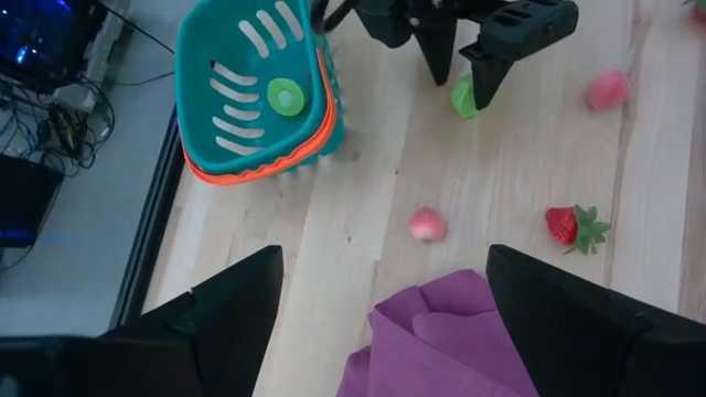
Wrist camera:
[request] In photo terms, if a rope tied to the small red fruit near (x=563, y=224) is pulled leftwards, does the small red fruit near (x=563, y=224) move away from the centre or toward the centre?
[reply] Toward the centre
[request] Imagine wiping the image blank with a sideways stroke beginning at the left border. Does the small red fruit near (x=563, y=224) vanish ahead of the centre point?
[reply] No
